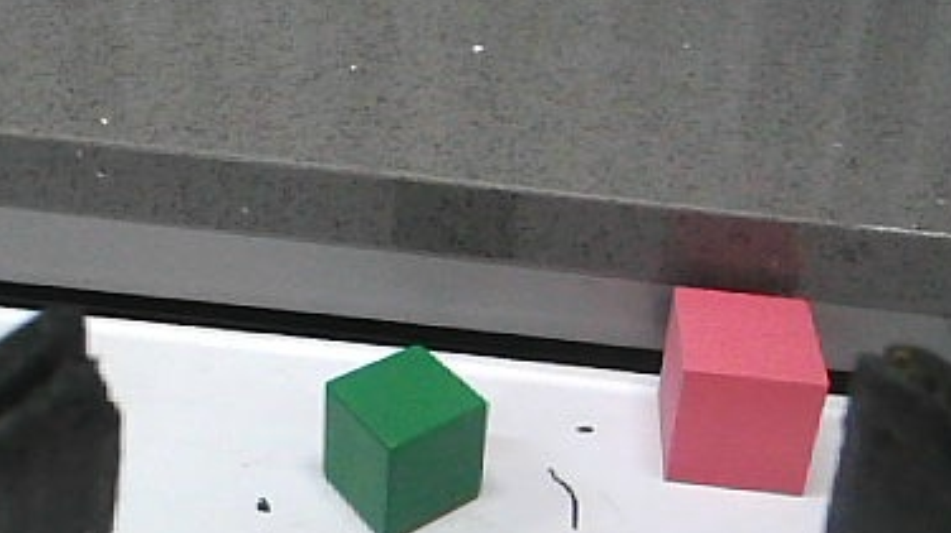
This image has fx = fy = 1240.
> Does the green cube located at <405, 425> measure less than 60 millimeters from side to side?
No.
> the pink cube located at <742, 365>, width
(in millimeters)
About 70 millimeters.
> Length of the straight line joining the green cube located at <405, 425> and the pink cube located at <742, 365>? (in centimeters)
About 14 centimeters.
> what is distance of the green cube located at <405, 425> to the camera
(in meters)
About 0.48 meters.
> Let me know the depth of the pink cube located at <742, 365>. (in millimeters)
About 511 millimeters.
